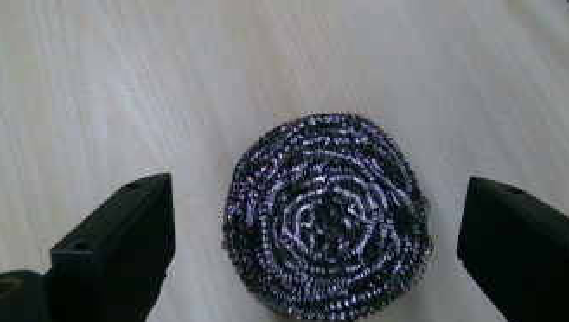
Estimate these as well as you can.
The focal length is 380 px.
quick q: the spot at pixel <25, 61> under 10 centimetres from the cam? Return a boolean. False
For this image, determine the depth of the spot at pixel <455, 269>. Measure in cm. Roughly 13.0 centimetres.
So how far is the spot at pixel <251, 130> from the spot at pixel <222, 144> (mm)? roughly 12 millimetres
